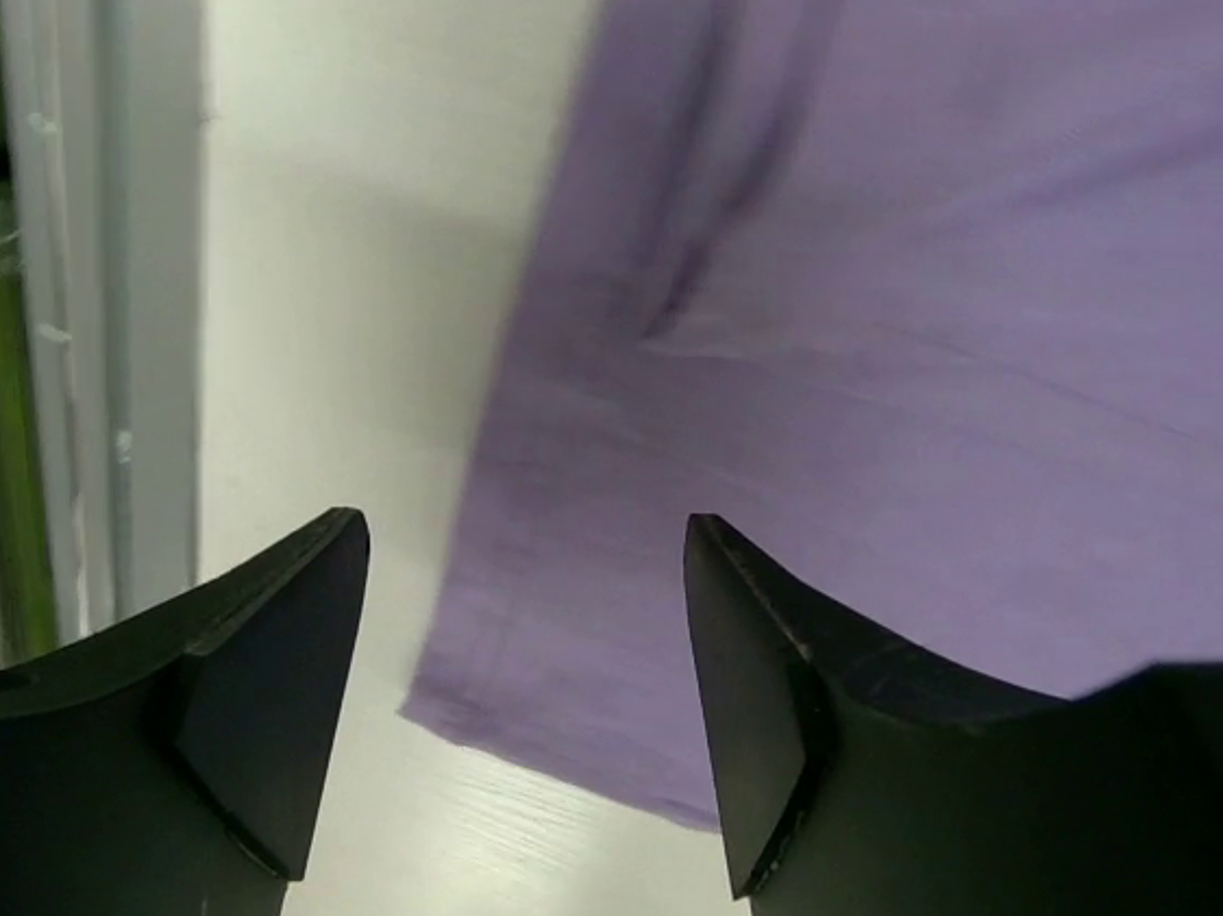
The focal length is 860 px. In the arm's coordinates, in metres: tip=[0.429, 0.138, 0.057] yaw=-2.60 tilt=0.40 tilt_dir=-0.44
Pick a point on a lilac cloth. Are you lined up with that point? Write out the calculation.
Lilac cloth: pixel (895, 283)
Where the gripper would land: (575, 404)
Offset right in the image ~ 0.059 m
Offset up in the image ~ 0.034 m
Image right, in the arm's axes = (cos(yaw), sin(yaw)) = (cos(-2.60), sin(-2.60)) = (-0.857, -0.516)
Image up, in the arm's axes = (-sin(yaw), cos(yaw)) = (0.516, -0.857)
Move = offset right * image right + offset up * image up = 0.059 * (-0.857, -0.516) + 0.034 * (0.516, -0.857) = (-0.033, -0.060) m
New position = tip + move = (0.429, 0.138) + (-0.033, -0.060) = (0.396, 0.078) m
Distance to move = sqrt((-0.033)**2 + (-0.060)**2) = 0.068 m
Lined up (within 0.02 m)? 0.068 >= 0.02, so no
